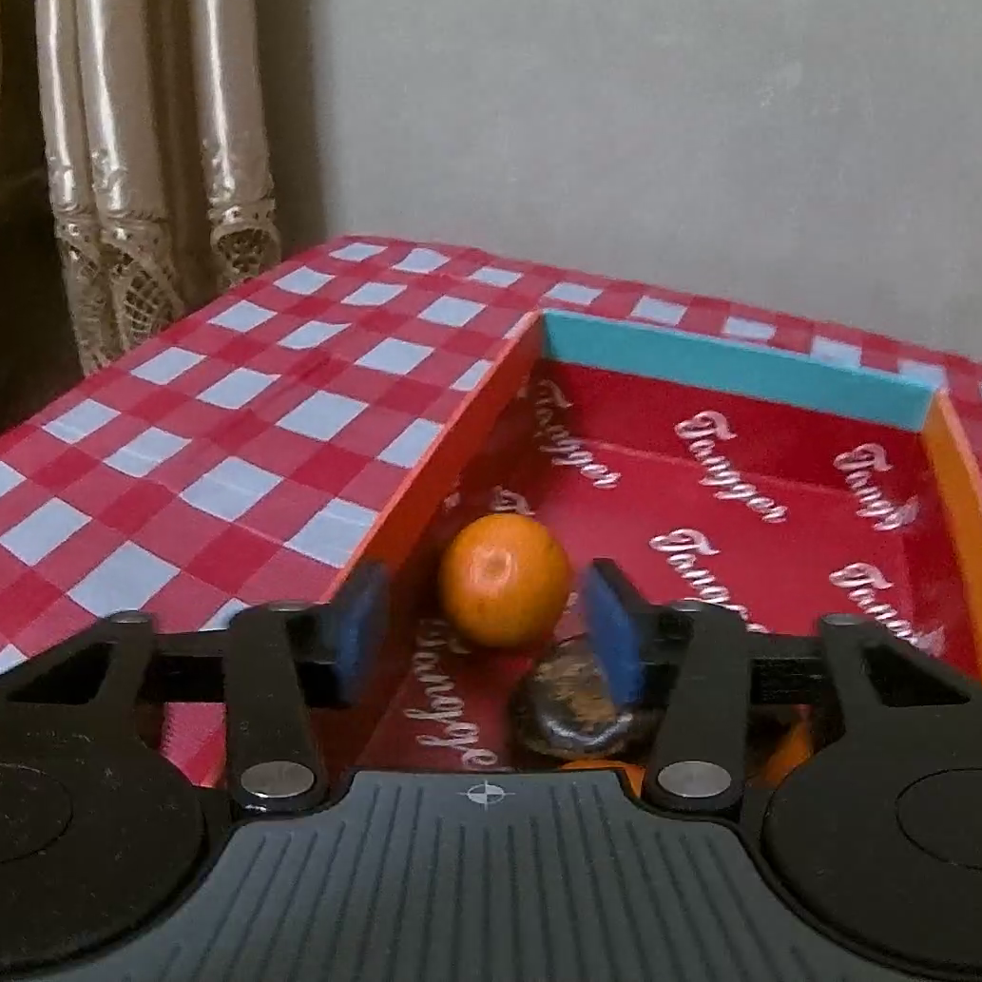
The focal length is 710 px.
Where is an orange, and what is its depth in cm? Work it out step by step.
Position in the image: (505, 576)
Edges: (505, 513), (505, 646)
Size in the image = 646 - 513 = 133 px
True size ≈ 3.7 cm
Depth = focal length × true size / size in the image = 710 × 3.7 / 133 = 19.8 cm
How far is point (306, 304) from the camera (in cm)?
42.3
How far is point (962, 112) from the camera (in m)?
0.35
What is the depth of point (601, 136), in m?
0.47
